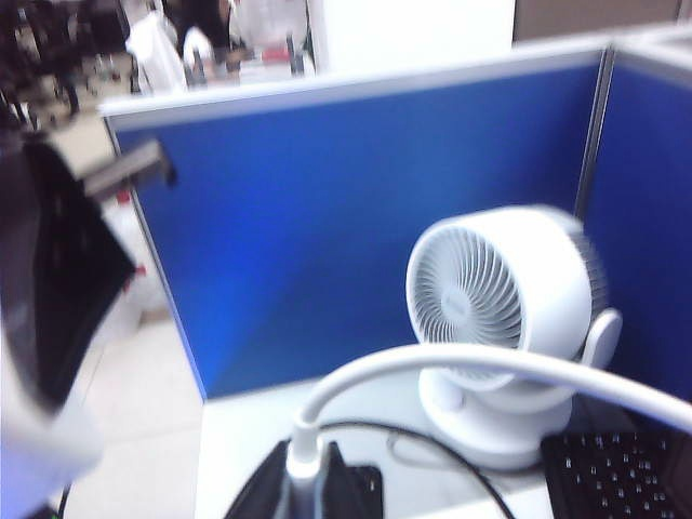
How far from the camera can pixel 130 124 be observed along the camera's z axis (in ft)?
1.667

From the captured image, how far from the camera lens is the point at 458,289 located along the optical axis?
0.540 m

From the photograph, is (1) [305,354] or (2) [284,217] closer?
(2) [284,217]

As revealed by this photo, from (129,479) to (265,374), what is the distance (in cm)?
87.0

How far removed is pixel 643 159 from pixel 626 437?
322 millimetres

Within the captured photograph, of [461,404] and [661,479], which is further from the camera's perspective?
[461,404]

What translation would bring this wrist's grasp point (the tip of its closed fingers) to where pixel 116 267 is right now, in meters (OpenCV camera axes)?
(-0.073, -0.034, 0.076)

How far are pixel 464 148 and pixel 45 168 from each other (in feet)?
1.641

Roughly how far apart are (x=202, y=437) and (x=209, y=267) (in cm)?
26.1

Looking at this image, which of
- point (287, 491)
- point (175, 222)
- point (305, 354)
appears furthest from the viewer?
point (305, 354)

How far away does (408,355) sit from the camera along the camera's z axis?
0.094 m

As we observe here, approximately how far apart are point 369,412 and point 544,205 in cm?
37.9

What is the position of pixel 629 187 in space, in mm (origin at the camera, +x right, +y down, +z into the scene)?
(320, -81, 570)

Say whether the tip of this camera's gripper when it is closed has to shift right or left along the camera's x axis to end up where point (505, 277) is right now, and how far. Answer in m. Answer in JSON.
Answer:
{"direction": "right", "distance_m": 0.160}

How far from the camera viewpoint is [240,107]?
1.697 feet

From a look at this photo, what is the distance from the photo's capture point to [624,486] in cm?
53.3

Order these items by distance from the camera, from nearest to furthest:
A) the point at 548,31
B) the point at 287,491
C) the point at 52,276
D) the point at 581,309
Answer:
the point at 287,491
the point at 52,276
the point at 581,309
the point at 548,31

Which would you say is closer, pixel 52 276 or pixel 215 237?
pixel 52 276

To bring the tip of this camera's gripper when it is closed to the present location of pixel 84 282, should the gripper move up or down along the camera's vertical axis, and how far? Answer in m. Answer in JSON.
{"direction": "up", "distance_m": 0.030}

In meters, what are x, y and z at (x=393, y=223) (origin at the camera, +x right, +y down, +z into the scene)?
(0.052, -0.044, 0.623)

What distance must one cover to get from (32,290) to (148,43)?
182.4cm

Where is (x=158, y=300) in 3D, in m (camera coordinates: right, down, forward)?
(-0.721, 0.157, 1.835)

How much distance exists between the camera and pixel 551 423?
2.019 feet

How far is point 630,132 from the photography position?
55.3 centimetres

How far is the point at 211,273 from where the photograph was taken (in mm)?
623

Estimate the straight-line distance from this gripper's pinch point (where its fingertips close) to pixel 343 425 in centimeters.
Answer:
63.9

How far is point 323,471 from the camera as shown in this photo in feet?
0.297
